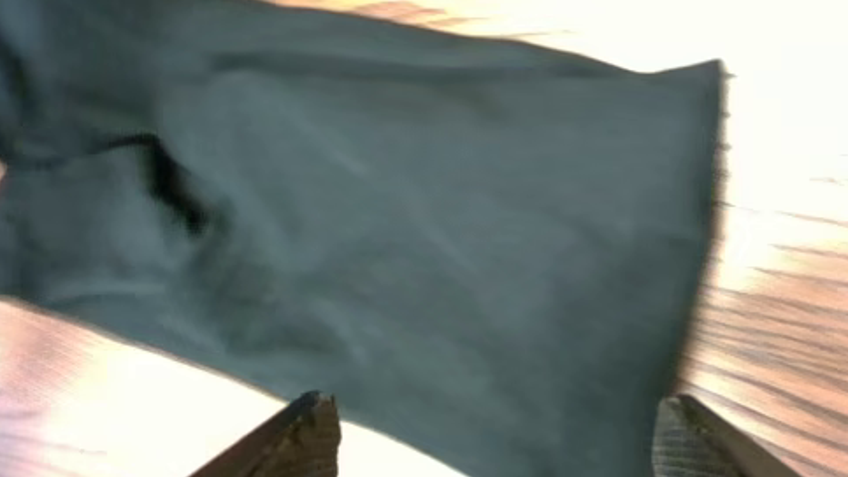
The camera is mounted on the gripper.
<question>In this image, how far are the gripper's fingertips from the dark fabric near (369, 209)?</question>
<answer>5.9in</answer>
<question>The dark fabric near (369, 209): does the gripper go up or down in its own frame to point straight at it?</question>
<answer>down</answer>
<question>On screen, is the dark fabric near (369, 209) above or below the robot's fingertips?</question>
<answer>above</answer>
